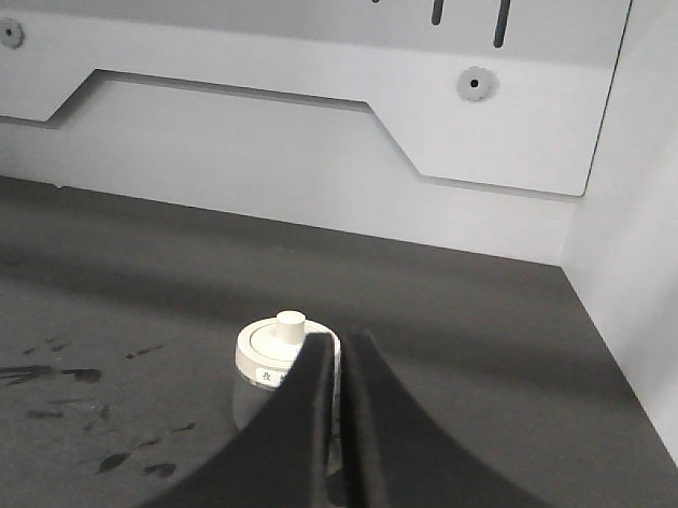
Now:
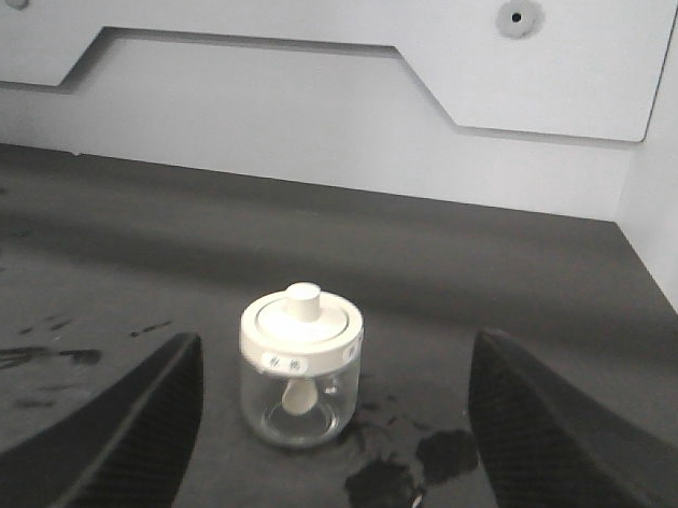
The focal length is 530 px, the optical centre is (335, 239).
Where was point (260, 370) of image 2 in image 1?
[254, 383]
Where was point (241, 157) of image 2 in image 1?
[221, 195]
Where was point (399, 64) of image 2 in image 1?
[371, 118]
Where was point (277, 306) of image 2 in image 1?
[267, 330]
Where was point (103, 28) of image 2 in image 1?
[95, 70]
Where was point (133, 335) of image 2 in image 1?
[129, 357]
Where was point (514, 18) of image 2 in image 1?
[473, 84]
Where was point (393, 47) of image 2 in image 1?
[365, 103]
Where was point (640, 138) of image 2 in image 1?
[581, 192]
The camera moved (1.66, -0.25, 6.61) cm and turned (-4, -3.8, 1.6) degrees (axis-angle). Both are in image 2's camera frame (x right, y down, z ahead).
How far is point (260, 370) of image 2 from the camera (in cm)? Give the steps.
In image 1: (254, 383)
Lens distortion: small
Corrected for the turn = (254, 383) rotated by (4, 3.8, -1.6) degrees = (294, 345)
Shift in x = 294 - 260 = 34 px
Pixels from centre = 294 - 335 = -41 px
Depth = (focal length * move right - pixels from centre * move ahead) / shift = (530 * 1.66 - (-41) * 6.61) / 34 = (879.8 - (-271.01)) / 34 = 1150.81 / 34 = 33.8 cm
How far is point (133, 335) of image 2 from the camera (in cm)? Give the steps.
In image 1: (129, 357)
Lens distortion: small
Corrected for the turn = (129, 357) rotated by (4, 3.8, -1.6) degrees = (174, 321)
Shift in x = 174 - 133 = 41 px
Pixels from centre = 174 - 335 = -161 px
Depth = (focal length * move right - pixels from centre * move ahead) / shift = (530 * 1.66 - (-161) * 6.61) / 41 = (879.8 - (-1064.21)) / 41 = 1944.01 / 41 = 47.4 cm
